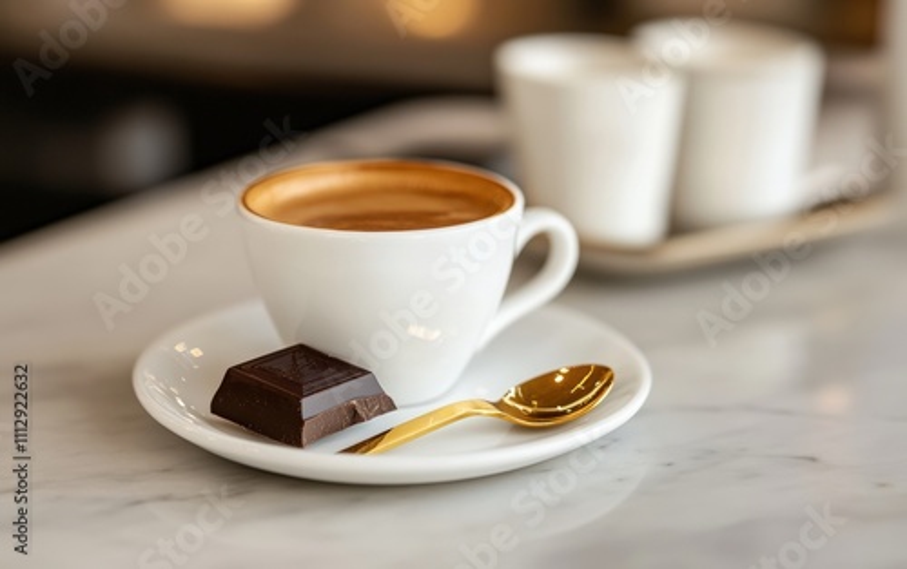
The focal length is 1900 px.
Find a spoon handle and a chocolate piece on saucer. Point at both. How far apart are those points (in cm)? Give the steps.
Spoon handle: pixel (421, 426), depth: about 49.2 cm
Chocolate piece on saucer: pixel (298, 395), depth: about 48.4 cm
Gap across the image: about 3.2 cm
Depth gap = 49.2 - 48.4 = 0.8 cm
Distance = sqrt(gap across the image^2 + depth gap^2) = sqrt(3.2^2 + 0.8^2) = 3.3 cm
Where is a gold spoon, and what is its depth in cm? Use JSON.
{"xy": [512, 408], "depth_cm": 50.9}
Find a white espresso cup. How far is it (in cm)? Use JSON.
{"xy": [399, 265], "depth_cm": 50.7}
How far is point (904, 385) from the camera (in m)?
0.560
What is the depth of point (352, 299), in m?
0.511
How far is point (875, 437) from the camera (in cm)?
52.3
